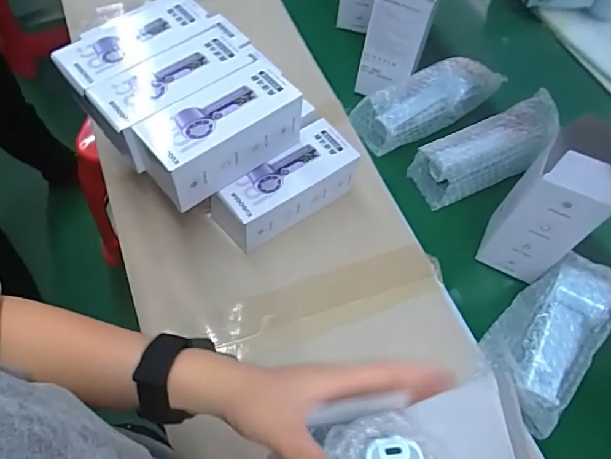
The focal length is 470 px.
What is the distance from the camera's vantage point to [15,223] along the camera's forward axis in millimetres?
1451

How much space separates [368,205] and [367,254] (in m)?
0.065

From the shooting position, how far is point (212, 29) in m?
0.541

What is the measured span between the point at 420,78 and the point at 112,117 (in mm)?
413

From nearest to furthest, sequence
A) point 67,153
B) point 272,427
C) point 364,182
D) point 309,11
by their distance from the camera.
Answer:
point 272,427
point 364,182
point 309,11
point 67,153

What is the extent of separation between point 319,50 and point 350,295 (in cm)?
74.7

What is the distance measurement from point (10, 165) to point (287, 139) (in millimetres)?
1155

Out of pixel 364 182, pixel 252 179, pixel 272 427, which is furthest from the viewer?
pixel 364 182

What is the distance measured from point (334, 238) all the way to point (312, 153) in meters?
0.104

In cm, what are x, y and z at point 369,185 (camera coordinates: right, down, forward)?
(8.0, -5.6, 60.3)

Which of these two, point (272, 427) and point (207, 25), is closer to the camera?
point (272, 427)

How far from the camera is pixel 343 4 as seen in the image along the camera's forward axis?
0.786m

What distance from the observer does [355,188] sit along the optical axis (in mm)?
599

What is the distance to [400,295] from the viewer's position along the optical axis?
549mm

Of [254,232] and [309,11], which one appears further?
[309,11]

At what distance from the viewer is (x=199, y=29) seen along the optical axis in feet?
1.781

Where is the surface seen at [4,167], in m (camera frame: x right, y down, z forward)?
(-0.860, -0.177, 1.326)

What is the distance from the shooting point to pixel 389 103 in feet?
2.135

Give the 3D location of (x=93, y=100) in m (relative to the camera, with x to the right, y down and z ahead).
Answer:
(-0.219, -0.133, 0.483)

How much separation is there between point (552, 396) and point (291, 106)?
0.394 meters

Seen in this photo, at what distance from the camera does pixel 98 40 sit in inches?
20.38

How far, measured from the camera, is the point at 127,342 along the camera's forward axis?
31.2cm
